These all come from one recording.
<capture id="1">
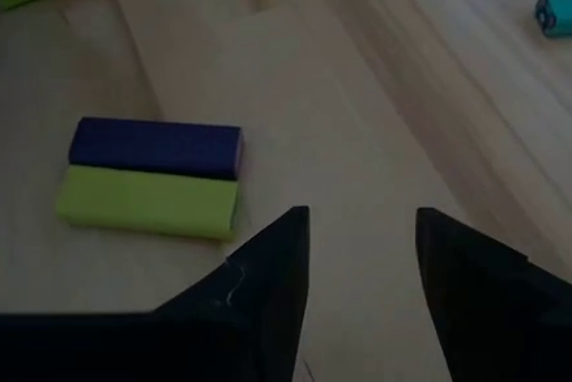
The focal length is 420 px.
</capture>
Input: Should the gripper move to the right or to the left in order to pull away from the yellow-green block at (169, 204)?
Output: right
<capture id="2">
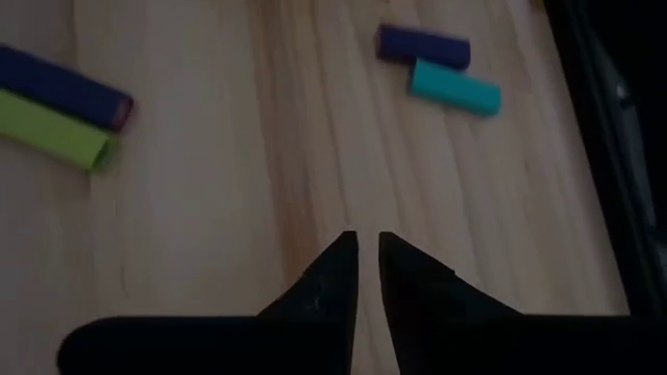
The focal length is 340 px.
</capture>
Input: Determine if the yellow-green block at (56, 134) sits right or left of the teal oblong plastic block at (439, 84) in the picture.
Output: left
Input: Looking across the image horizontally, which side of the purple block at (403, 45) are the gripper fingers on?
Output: left
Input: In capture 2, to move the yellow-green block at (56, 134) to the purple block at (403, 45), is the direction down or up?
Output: up
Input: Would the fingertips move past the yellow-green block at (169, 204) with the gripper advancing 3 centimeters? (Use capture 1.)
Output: nope
